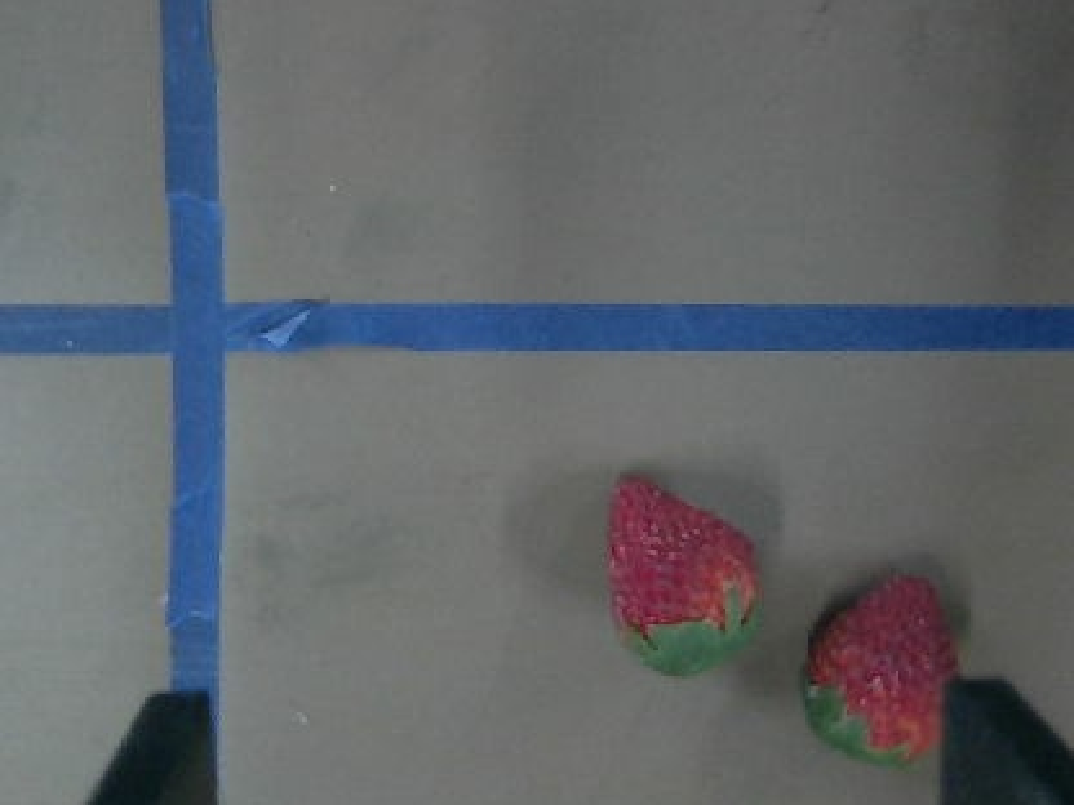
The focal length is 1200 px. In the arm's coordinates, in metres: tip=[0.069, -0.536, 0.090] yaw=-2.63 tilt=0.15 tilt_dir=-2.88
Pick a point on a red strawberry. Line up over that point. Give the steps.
Red strawberry: pixel (677, 563)
Spot straight below the gripper: (481, 504)
Offset right in the picture ≈ 0.034 m
Offset up in the picture ≈ -0.007 m
Picture right, in the arm's axes = (cos(yaw), sin(yaw)) = (cos(-2.63), sin(-2.63)) = (-0.872, -0.490)
Picture up, in the arm's axes = (-sin(yaw), cos(yaw)) = (0.490, -0.872)
Move = offset right * picture right + offset up * picture up = 0.034 * (-0.872, -0.490) + (-0.007) * (0.490, -0.872) = (-0.033, -0.011) m
Target = tip + move = (0.069, -0.536) + (-0.033, -0.011) = (0.036, -0.547) m
Length of the move = sqrt((-0.033)^2 + (-0.011)^2) = 0.035 m
Lined up before the move (within 0.02 m)? 0.035 >= 0.02, so no
